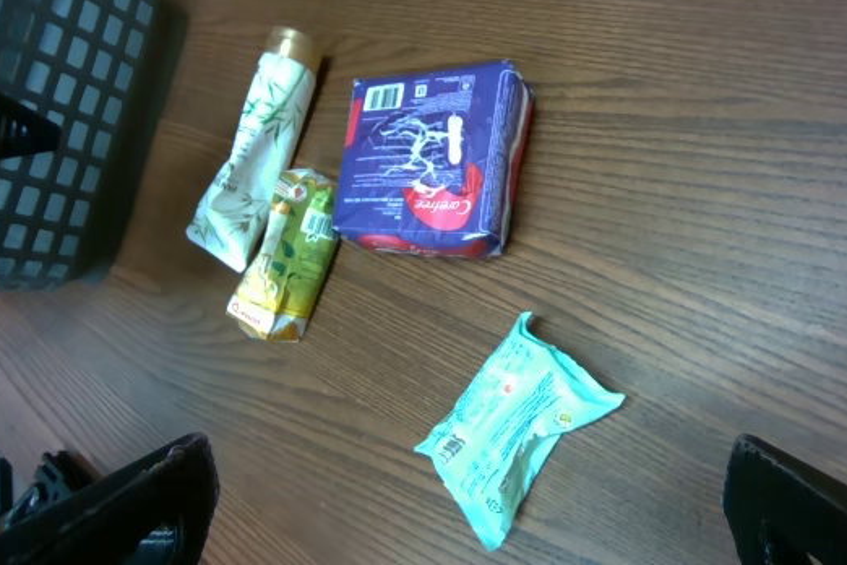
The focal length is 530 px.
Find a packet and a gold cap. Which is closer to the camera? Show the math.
Packet: pixel (534, 396), depth ≈ 31.1 cm
Gold cap: pixel (289, 44), depth ≈ 44.2 cm
Compare the depths: 31.1 < 44.2
Closer to the camera: packet
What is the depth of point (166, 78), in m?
0.588
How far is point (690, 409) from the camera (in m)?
0.301
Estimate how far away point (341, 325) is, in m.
0.420
